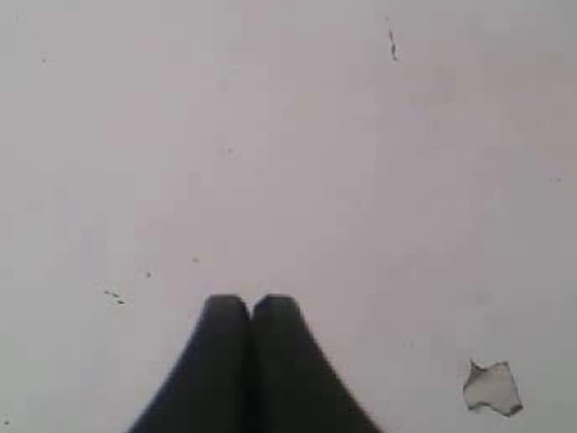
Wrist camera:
Of pixel x=161, y=234 and pixel x=215, y=4, which is a longer way from the camera? pixel x=215, y=4
Pixel x=237, y=333 — depth? ~0.104m
What's the camera's distance to pixel x=72, y=17? ~0.427m
Depth of pixel x=492, y=119 from the viewer? ~0.410m
quick q: pixel x=431, y=66 under 0.78m from the cam? yes
